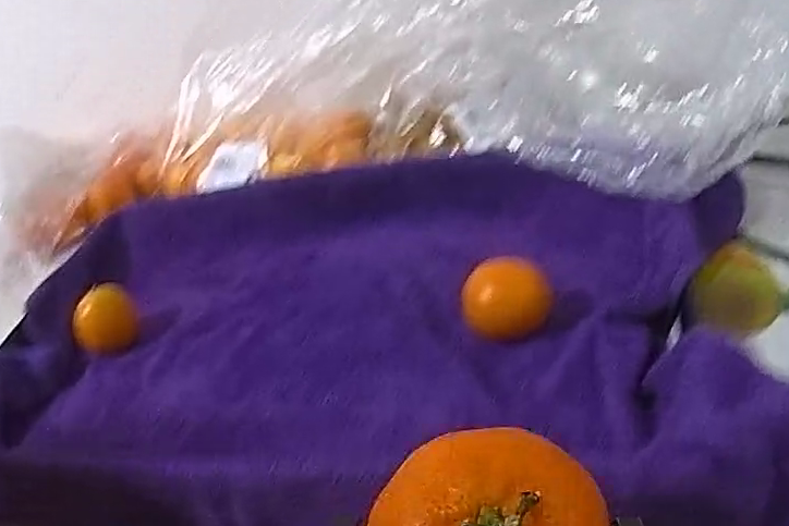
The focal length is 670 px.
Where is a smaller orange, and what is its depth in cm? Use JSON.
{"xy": [507, 293], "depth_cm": 25.2}
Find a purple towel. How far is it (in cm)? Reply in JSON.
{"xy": [307, 346], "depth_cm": 28.5}
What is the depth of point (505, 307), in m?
0.25
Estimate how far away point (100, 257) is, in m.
0.35
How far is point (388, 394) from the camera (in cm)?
25.3
